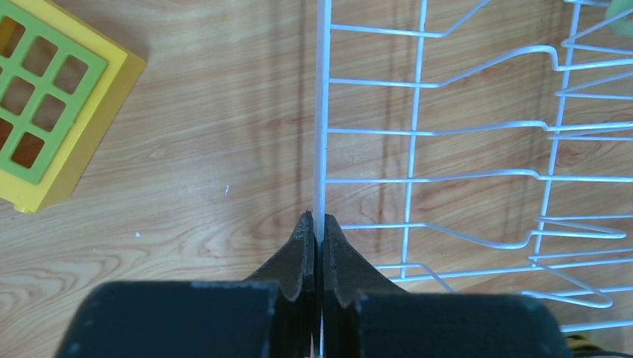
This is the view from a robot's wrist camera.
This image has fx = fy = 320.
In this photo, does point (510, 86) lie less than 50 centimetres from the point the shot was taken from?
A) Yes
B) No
A

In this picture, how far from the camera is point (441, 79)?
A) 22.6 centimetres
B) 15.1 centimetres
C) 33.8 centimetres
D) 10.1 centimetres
A

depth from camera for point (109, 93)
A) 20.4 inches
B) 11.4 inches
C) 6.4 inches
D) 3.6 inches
C

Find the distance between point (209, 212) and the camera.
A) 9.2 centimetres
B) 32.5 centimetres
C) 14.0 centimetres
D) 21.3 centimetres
D

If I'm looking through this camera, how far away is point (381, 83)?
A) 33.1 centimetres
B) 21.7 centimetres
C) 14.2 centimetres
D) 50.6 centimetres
B

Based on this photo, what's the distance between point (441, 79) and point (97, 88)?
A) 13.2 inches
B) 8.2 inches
B

